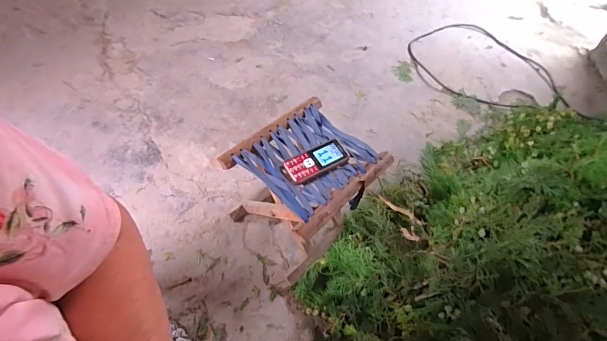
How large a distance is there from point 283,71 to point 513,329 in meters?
0.948

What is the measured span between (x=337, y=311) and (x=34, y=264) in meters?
0.596

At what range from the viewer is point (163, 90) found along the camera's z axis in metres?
1.057

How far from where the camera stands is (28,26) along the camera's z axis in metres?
1.219

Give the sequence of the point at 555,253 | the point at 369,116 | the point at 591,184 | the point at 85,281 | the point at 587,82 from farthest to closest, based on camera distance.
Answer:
1. the point at 587,82
2. the point at 369,116
3. the point at 591,184
4. the point at 555,253
5. the point at 85,281

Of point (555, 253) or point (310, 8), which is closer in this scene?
point (555, 253)

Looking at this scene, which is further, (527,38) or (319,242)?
(527,38)

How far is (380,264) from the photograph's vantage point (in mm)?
700

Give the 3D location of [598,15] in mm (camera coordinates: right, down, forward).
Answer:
(1318, -690, 1497)

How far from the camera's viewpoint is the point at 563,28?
1451 millimetres

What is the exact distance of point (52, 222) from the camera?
0.645ft

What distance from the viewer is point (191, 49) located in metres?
1.159

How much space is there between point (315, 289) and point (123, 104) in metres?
0.773

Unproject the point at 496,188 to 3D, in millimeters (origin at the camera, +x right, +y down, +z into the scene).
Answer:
(389, 36, 676)

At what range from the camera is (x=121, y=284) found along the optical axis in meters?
0.251

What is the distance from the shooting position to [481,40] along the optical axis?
1.336 meters

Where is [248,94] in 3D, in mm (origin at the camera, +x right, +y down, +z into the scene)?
(-174, -242, 1063)

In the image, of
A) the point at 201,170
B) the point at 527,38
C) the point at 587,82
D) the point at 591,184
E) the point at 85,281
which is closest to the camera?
the point at 85,281

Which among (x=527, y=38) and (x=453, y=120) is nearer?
(x=453, y=120)

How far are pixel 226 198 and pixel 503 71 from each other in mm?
1097

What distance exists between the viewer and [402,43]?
1.284 meters

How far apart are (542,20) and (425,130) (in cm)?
93.8

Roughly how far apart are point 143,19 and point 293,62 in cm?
64.9
